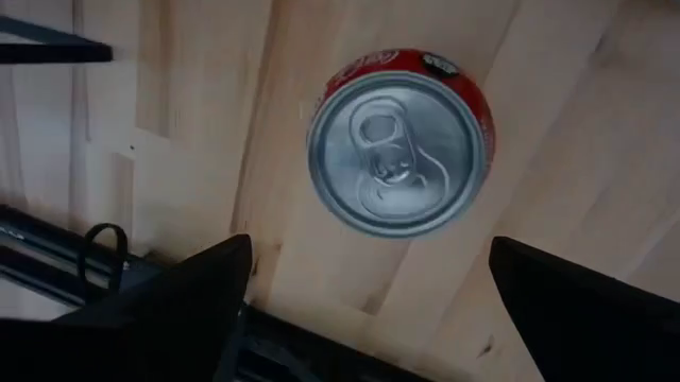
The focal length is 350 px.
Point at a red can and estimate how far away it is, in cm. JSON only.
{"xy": [401, 140], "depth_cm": 10.2}
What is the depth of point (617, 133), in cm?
19.5
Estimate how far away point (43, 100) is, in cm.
26.5
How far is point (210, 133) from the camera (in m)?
0.248
